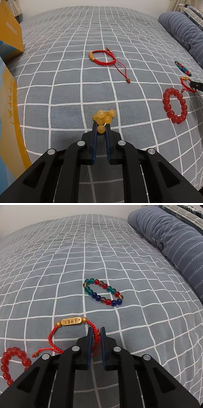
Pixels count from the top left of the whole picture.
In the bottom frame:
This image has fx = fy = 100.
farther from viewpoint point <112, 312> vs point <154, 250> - Point <154, 250>.
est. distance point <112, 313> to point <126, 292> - 5.4 cm.
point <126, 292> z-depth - 17.3 cm.
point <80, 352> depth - 7.1 cm.
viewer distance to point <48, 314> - 13.1 cm.
